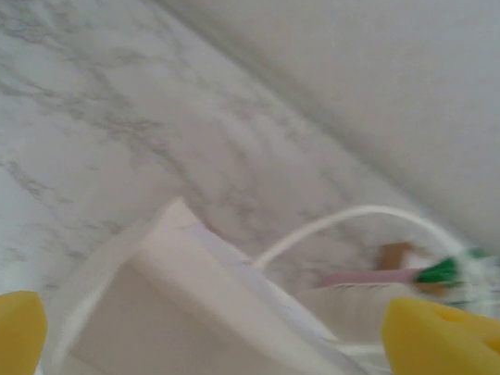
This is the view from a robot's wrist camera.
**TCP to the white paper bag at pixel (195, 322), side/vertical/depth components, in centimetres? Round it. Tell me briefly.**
Roughly 3 centimetres left, 29 centimetres down and 26 centimetres forward.

